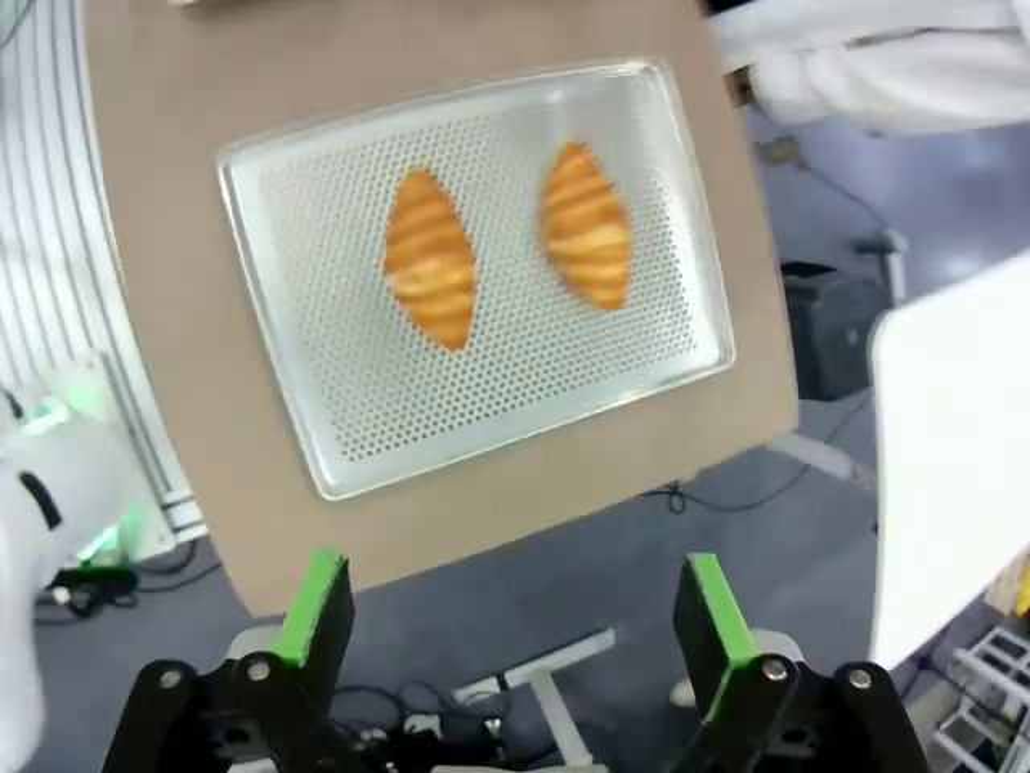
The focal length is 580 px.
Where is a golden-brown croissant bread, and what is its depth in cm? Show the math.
Location: (430, 261)
Endpoints: (425, 334), (435, 181)
Apparent span = sqrt((435 - 425)**2 + (334 - 181)**2) = 153 px
Real span ~ 12.1 cm
Depth = focal length * real span / apparent span = 580 * 12.1 / 153 = 45.9 cm
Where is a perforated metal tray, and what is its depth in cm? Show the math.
Location: (388, 406)
Endpoints: (438, 97), (528, 435)
Apparent span = sqrt((528 - 438)**2 + (435 - 97)**2) = 350 px
Real span ~ 30.4 cm
Depth = focal length * real span / apparent span = 580 * 30.4 / 350 = 50.4 cm
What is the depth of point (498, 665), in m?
1.591
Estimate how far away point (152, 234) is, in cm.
40.7
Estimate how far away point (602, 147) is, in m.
0.490
